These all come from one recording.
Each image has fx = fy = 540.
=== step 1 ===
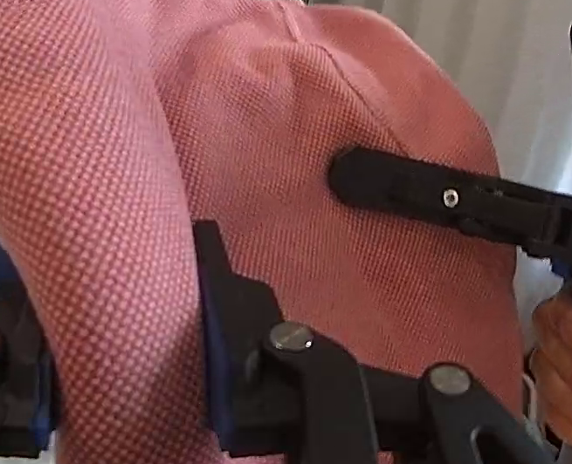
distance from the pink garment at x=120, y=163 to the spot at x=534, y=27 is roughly 1.192 metres
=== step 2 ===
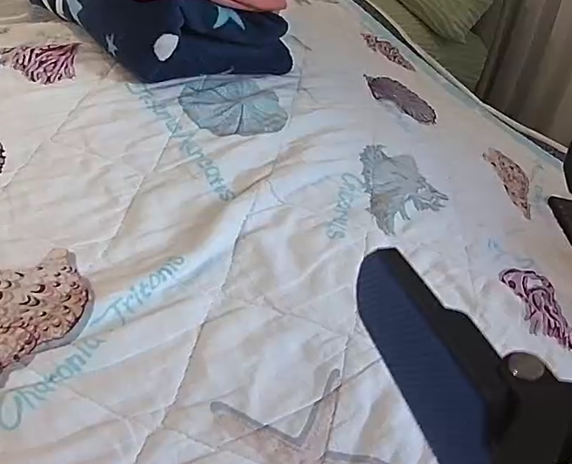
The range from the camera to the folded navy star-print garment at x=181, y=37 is 0.481 metres.
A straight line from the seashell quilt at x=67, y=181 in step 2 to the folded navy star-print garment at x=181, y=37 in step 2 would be 0.195 metres long.
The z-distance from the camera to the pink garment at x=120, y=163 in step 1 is 0.082 metres.
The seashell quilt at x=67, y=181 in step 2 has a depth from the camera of 0.374 metres.
